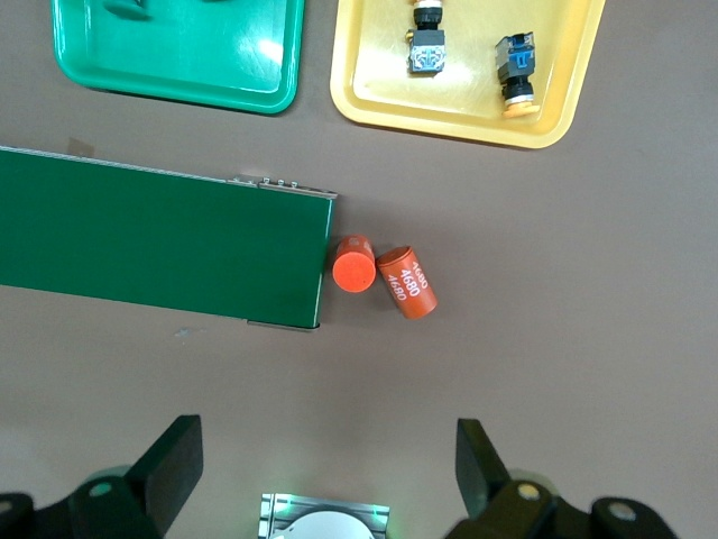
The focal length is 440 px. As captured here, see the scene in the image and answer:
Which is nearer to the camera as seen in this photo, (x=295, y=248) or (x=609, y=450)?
(x=295, y=248)

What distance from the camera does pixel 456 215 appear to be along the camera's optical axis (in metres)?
0.528

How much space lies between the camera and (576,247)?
0.539m

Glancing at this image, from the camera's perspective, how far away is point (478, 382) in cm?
59.9

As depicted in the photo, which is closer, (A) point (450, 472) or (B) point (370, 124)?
(B) point (370, 124)

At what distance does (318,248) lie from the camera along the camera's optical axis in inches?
18.64

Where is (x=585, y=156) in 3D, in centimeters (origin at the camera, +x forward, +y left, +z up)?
(50.5, -26.1, 13.5)

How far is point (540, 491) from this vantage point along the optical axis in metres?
0.103

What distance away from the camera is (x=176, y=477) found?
0.424 ft

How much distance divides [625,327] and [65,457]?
821 mm

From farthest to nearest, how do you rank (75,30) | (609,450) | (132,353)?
(609,450), (132,353), (75,30)

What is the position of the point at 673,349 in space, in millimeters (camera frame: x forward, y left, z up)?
(582, -422, -106)

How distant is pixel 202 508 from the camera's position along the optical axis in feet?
2.202

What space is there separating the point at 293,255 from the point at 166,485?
0.361 metres

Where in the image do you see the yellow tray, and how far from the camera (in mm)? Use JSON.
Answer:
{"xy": [370, 112], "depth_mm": 468}

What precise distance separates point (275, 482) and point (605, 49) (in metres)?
0.712

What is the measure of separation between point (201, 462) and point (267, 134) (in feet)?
1.376

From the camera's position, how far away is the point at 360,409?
61.2 cm
